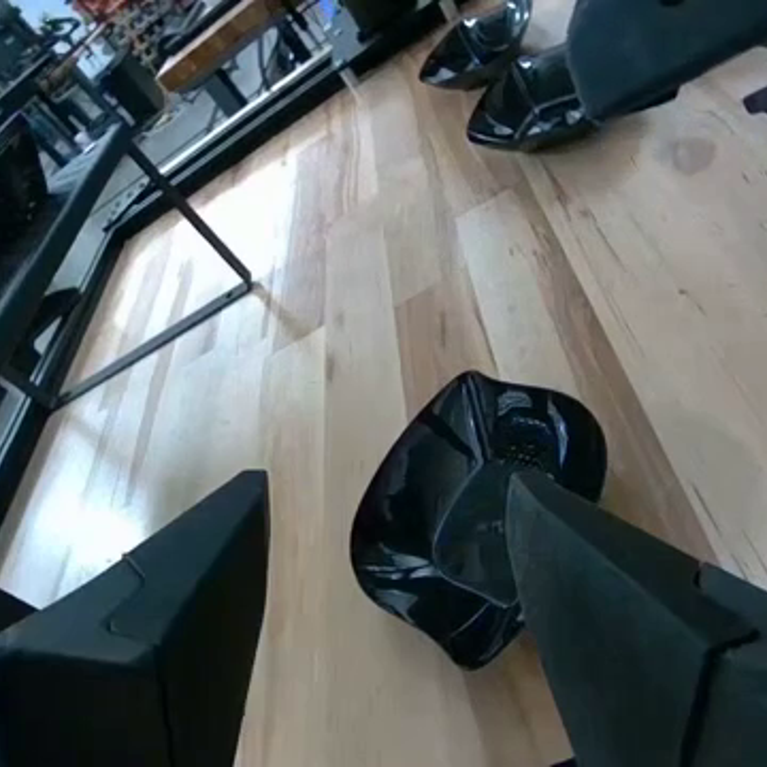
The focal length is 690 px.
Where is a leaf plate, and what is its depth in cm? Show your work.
Position in the image: (471, 501)
Opposite edges: (406, 621), (544, 388)
Size in the image = sqrt((544 - 406)**2 + (621 - 388)**2) = 271 px
Actual size ~ 8.8 cm
Depth = focal length * actual size / size in the image = 690 * 8.8 / 271 = 22.4 cm
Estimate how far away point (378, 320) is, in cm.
36.7
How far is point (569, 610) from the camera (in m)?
0.084
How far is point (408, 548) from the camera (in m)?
0.230
